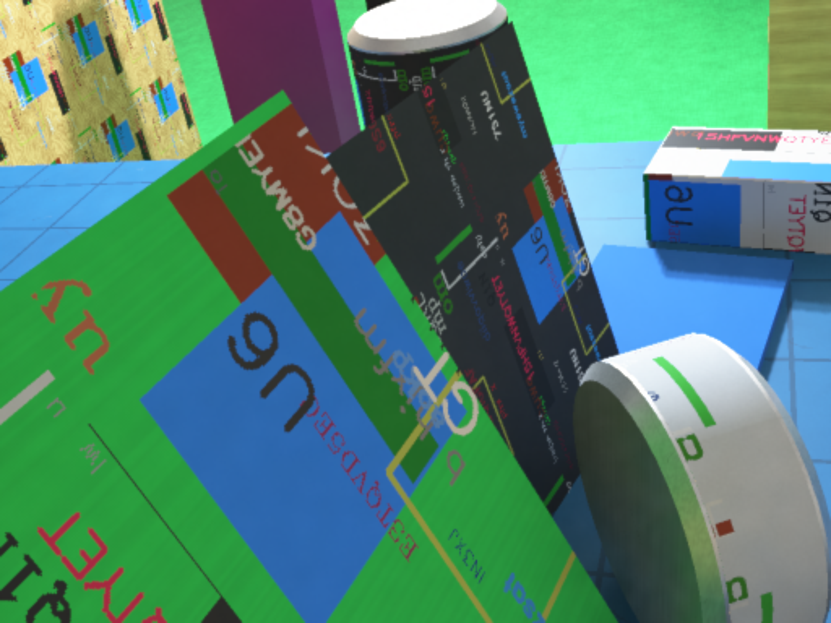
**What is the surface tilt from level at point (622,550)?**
90 degrees.

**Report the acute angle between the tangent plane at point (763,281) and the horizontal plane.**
0 degrees.

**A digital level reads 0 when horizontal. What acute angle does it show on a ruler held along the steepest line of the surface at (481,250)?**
77 degrees.

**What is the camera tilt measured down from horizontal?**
31 degrees.

